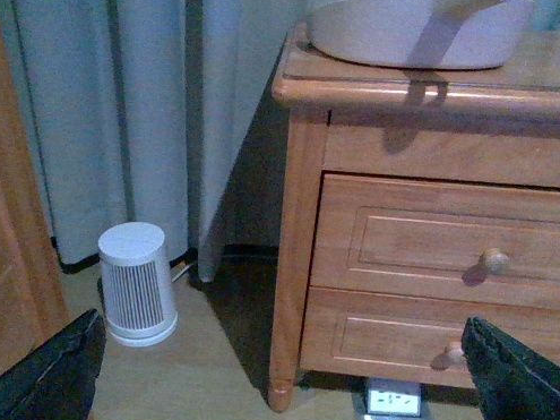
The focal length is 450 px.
What forward advance puts the fingertips level with the dustpan? Report lengths in mm. Answer in JSON.

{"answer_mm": 360}

Should the jaws be shifted right to match up with the dustpan? Answer in JSON.

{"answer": true}

